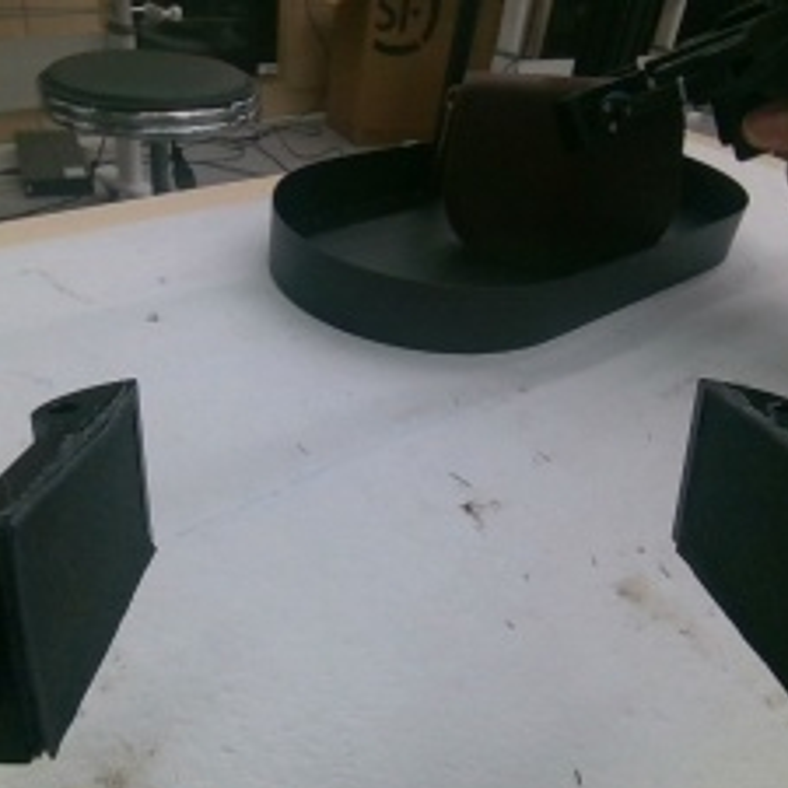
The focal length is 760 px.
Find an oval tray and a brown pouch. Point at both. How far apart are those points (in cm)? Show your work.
Oval tray: pixel (478, 313), depth ≈ 29.8 cm
Brown pouch: pixel (555, 208), depth ≈ 35.2 cm
Gap across the image ≈ 7.2 cm
Depth gap = 35.2 - 29.8 = 5.4 cm
Distance = sqrt(gap across the image^2 + depth gap^2) = sqrt(7.2^2 + 5.4^2) = 9.0 cm
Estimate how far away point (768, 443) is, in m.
0.089
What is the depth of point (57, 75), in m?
1.055
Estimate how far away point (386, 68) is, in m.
2.518
